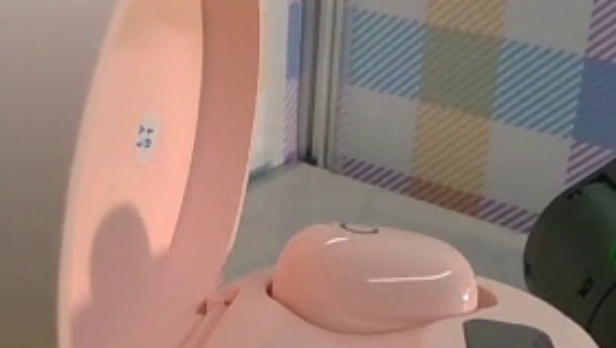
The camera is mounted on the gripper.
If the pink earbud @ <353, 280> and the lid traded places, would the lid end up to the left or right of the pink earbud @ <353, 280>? right
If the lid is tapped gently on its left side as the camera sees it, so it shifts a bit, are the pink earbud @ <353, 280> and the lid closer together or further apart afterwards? closer together
